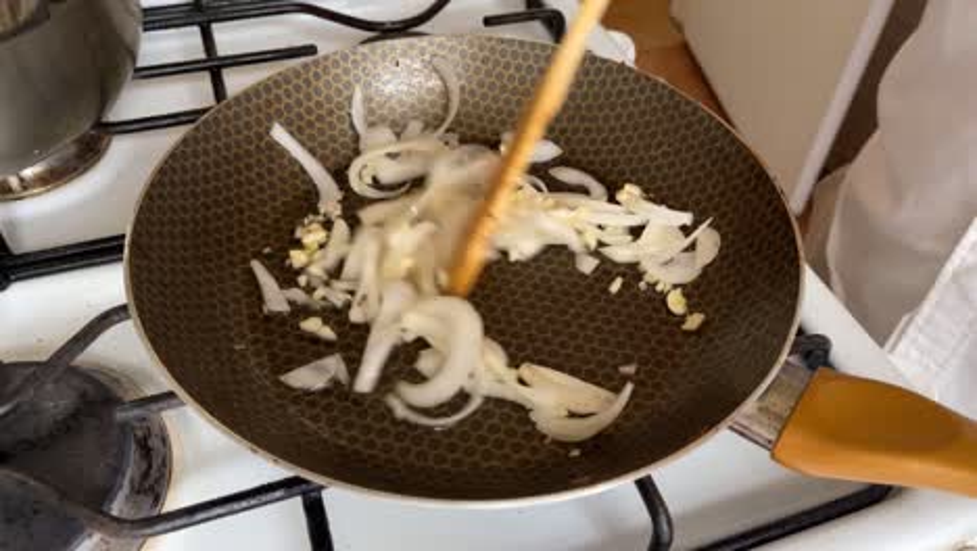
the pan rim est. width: 10.6 inches
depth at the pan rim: 23.5 inches
